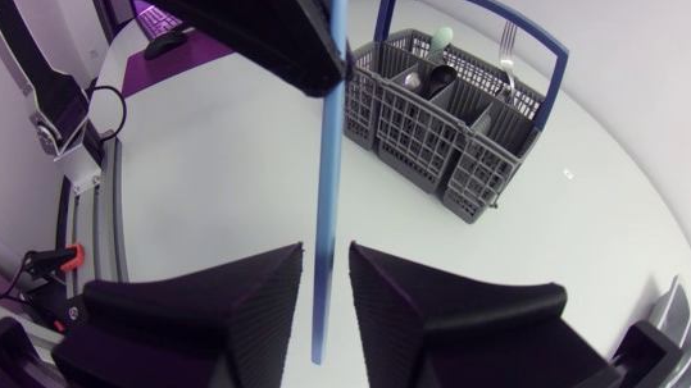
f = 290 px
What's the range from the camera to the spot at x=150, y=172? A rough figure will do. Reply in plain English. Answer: Depth: 35 cm.
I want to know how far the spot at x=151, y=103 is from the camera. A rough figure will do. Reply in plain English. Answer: It's 44 cm away.
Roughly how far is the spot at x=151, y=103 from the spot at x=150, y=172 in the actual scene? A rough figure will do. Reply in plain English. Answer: About 19 cm apart.
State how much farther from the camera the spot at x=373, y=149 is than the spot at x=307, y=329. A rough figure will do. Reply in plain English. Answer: 13 cm more distance.
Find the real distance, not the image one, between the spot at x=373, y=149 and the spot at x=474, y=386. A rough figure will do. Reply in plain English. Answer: roughly 36 cm
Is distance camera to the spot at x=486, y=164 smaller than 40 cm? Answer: Yes.
